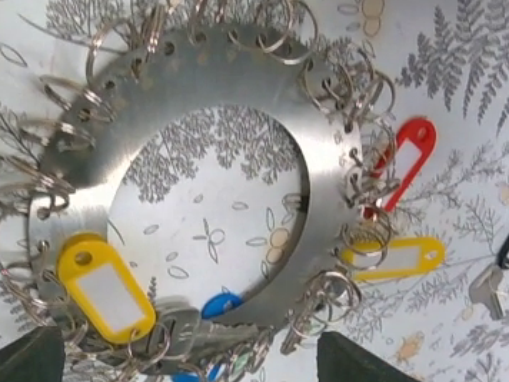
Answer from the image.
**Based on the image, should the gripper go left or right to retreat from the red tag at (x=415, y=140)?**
Left.

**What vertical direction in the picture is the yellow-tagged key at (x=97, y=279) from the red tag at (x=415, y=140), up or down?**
Down.

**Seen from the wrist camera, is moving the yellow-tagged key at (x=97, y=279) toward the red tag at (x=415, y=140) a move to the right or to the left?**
Right.

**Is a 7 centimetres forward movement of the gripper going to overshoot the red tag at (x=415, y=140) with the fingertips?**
No.

